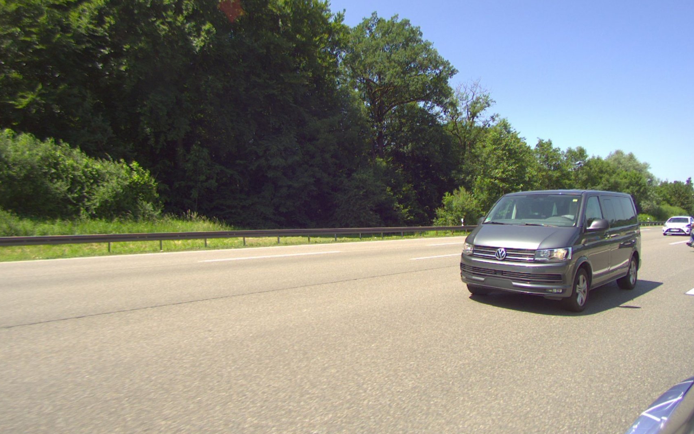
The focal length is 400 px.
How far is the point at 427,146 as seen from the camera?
4910 centimetres

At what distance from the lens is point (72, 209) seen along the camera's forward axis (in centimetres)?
1890

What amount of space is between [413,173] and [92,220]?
38820 mm

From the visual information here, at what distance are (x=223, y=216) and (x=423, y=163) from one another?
101 feet

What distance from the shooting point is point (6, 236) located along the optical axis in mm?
15643

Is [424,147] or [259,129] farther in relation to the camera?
[424,147]

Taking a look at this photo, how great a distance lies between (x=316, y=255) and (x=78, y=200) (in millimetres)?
13075

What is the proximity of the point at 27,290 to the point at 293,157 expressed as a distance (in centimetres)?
2683

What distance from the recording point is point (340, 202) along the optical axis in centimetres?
3680

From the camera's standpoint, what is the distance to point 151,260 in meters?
13.0

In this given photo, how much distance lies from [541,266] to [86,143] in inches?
1022

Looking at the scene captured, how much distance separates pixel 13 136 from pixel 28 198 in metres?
6.23

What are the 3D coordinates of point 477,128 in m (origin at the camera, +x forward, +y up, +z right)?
(66.07, 13.70, 21.08)

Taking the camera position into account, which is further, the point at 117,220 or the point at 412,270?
the point at 117,220

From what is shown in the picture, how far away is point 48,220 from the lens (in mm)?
17976

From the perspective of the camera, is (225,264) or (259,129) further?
(259,129)

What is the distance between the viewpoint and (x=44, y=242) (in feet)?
46.1

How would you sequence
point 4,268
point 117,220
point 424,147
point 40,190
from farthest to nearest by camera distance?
point 424,147
point 117,220
point 40,190
point 4,268

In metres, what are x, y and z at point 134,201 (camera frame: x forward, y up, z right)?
(21.73, 0.83, -11.71)

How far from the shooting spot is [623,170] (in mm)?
71214

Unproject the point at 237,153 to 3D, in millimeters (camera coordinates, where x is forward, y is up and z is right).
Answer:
(37055, 5695, -10152)

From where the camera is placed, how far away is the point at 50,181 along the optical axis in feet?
61.3

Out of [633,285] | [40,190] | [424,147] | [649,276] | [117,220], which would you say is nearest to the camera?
[633,285]
